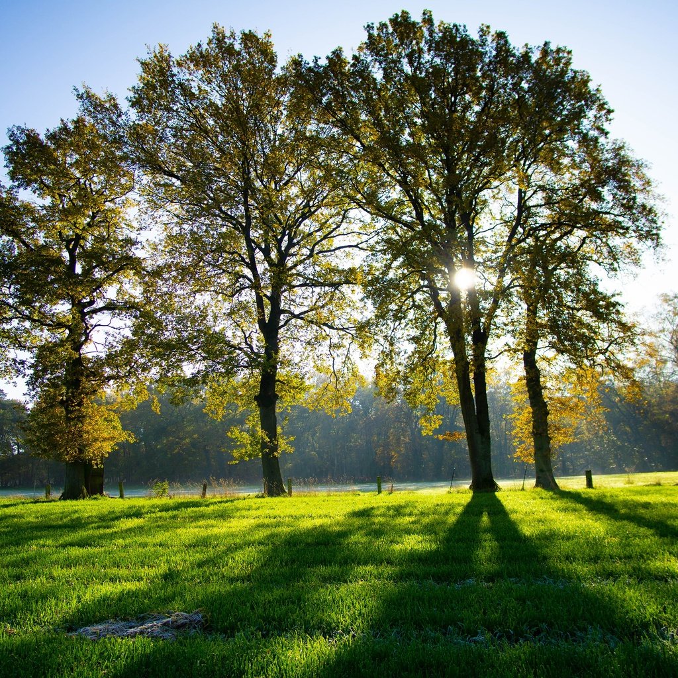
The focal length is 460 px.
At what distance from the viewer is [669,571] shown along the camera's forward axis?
4582mm

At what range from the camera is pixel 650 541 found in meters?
5.95

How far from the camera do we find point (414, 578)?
472 cm

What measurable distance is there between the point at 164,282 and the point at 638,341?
2029 cm

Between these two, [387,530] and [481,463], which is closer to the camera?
[387,530]

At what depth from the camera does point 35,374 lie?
66.7ft

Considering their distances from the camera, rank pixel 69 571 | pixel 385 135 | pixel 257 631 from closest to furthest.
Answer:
1. pixel 257 631
2. pixel 69 571
3. pixel 385 135

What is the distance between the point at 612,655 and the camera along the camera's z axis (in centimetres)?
287

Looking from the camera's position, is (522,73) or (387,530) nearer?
(387,530)

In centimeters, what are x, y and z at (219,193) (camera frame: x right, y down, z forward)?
(-514, -628, 1994)

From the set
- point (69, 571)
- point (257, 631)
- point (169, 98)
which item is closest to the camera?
point (257, 631)

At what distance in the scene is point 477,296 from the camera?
1572cm

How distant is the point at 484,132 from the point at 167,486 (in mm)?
19247

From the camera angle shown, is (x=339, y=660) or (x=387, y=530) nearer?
(x=339, y=660)

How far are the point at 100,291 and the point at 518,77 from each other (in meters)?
20.9

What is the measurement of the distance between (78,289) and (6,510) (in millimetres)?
9958

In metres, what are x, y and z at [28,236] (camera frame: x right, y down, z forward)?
(-14.64, -4.85, 21.83)

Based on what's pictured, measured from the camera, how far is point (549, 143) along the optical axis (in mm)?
17844

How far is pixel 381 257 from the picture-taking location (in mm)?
18828

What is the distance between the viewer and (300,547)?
6242 mm

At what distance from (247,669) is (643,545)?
523 centimetres

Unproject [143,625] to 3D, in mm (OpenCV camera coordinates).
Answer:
(-1534, 2245, 3635)

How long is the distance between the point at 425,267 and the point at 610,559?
1213cm
